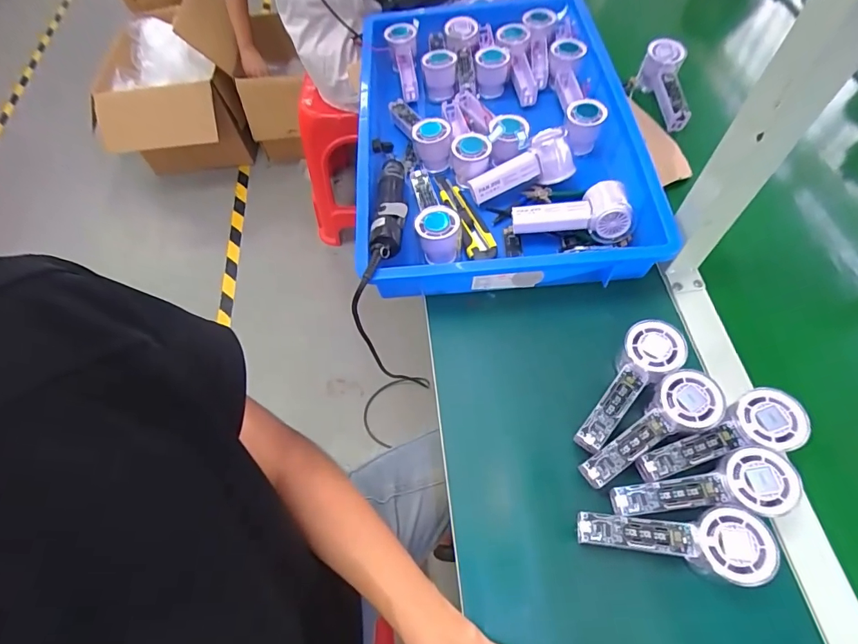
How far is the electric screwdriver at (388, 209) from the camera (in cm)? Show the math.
Edges: (399, 160), (382, 258)
Real size across the line of sight ≈ 12.7 cm
Size in pixels = √((399 - 382)² + (258 - 160)²) = 99 px
Focal length ≈ 440 px
Distance = focal length × real size / size in pixels = 440 × 12.7 / 99 = 56.4 cm
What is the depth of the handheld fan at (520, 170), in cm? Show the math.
Edges: (467, 182), (571, 151)
Real size across the line of sight ≈ 14.8 cm
Size in pixels = √((571 - 467)² + (182 - 151)²) = 109 px
Distance = focal length × real size / size in pixels = 440 × 14.8 / 109 = 59.7 cm
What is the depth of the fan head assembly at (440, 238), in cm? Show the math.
Edges: (438, 205), (438, 264)
Real size across the line of sight ≈ 7.4 cm
Size in pixels = 264 - 205 = 59 px
Distance = focal length × real size / size in pixels = 440 × 7.4 / 59 = 55.2 cm
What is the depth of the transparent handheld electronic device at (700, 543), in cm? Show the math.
Edges: (579, 513), (780, 566)
Real size across the line of sight ≈ 18.2 cm
Size in pixels = √((780 - 579)² + (566 - 513)²) = 208 px
Distance = focal length × real size / size in pixels = 440 × 18.2 / 208 = 38.5 cm
